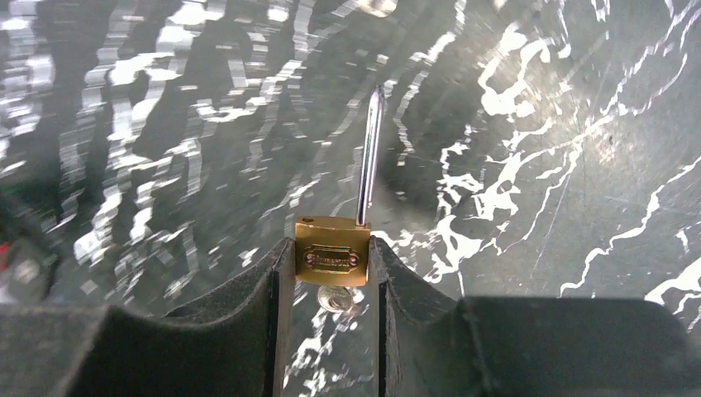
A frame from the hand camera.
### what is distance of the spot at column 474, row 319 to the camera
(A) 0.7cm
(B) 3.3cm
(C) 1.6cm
B

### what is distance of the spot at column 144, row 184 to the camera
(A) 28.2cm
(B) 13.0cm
A

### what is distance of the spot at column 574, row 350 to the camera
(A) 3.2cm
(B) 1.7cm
A

